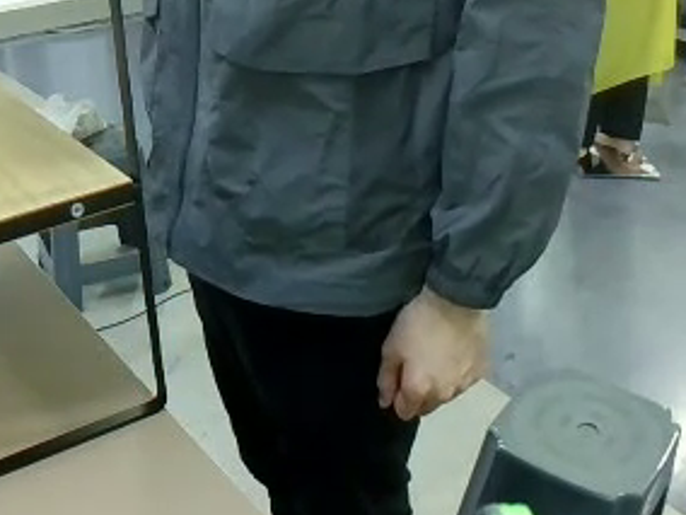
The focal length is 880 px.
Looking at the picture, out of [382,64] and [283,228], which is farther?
[283,228]

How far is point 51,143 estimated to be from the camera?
0.53 metres

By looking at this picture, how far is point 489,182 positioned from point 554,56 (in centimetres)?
9.4

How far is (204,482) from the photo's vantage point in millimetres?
493

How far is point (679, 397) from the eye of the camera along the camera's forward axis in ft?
6.12

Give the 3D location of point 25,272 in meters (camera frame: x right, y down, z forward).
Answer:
(-0.269, 0.011, 0.707)

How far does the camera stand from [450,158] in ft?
1.95

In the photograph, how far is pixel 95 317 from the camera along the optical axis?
88.43 inches

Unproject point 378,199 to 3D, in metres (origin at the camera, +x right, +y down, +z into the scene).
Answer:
(0.027, -0.043, 0.653)

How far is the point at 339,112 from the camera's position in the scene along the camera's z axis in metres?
0.63

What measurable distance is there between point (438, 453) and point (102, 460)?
1.25 meters

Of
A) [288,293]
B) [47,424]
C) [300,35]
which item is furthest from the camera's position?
[288,293]

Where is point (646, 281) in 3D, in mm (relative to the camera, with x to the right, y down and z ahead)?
(845, 61, 2324)

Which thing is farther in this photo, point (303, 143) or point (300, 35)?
point (303, 143)

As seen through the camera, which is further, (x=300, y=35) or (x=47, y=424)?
(x=300, y=35)

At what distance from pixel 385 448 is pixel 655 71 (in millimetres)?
2340

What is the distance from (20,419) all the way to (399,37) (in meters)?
0.36

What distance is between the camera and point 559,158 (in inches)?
22.42

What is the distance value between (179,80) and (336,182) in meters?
0.18

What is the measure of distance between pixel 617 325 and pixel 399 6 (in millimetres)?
1712

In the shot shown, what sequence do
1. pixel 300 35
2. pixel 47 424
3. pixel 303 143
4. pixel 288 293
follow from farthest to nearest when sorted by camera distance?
pixel 288 293 > pixel 303 143 > pixel 300 35 > pixel 47 424

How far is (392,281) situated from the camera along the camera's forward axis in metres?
0.69

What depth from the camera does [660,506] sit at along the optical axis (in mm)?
1274
